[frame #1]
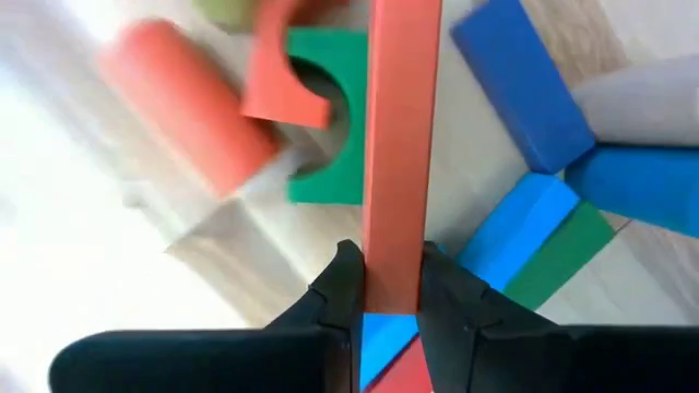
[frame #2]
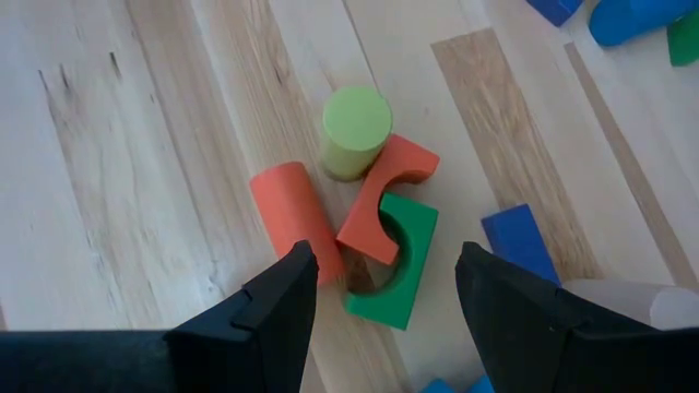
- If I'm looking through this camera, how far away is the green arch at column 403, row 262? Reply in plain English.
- Along the camera's viewing axis, the green arch at column 403, row 262 is 7.0 inches out.
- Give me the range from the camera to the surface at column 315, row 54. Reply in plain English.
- The surface at column 315, row 54 sits 8.4 inches from the camera.
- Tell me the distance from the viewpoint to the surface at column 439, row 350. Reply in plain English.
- The surface at column 439, row 350 sits 7.6 inches from the camera.
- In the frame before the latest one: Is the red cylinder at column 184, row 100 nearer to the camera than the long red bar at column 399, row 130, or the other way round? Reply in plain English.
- The long red bar at column 399, row 130 and the red cylinder at column 184, row 100 differ in depth, and the closer of them is the long red bar.
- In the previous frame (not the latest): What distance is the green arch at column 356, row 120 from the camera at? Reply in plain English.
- The depth of the green arch at column 356, row 120 is 4.9 inches.
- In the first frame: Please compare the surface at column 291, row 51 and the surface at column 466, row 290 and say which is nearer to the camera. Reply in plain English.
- Of the two, the surface at column 291, row 51 and the surface at column 466, row 290, the one nearest the camera is the surface at column 466, row 290.
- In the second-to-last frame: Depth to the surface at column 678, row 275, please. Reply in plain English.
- The distance from the camera to the surface at column 678, row 275 is 7.1 inches.
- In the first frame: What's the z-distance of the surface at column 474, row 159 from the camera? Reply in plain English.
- The surface at column 474, row 159 lies at roughly 6.4 inches from the camera.
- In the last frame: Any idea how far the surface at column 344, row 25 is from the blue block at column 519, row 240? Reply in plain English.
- The distance of the surface at column 344, row 25 from the blue block at column 519, row 240 is about 6.5 inches.
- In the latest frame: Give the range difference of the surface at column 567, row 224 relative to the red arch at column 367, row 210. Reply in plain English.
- The additional distance from the camera to the surface at column 567, row 224, beyond the red arch at column 367, row 210, is 1.7 inches.
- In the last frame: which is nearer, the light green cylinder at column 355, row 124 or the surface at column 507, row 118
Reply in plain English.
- Of the two, the light green cylinder at column 355, row 124 and the surface at column 507, row 118, the one nearest the camera is the light green cylinder at column 355, row 124.
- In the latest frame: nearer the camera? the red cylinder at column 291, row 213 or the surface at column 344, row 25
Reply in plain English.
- Comparing how far the red cylinder at column 291, row 213 and the surface at column 344, row 25 are from the camera, the nearer is the red cylinder at column 291, row 213.
